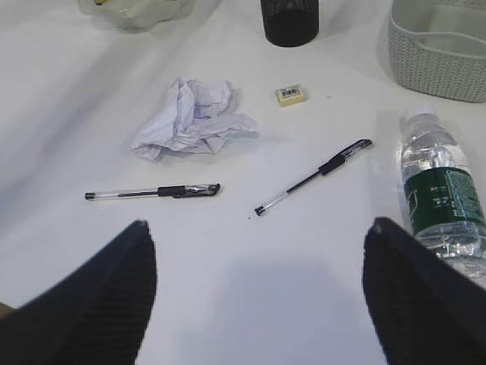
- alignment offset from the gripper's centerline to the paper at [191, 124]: 6.7 centimetres to the left / 10.1 centimetres down
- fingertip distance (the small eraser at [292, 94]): 41.6 centimetres
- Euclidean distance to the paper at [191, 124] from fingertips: 35.4 centimetres
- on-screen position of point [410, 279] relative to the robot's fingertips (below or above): below
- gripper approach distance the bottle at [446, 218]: 18.4 centimetres
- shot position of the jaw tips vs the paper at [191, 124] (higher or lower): lower
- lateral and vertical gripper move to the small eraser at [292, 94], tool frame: 5.1 centimetres to the right / 9.0 centimetres down
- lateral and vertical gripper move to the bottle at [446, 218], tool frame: 15.7 centimetres to the right / 12.6 centimetres down
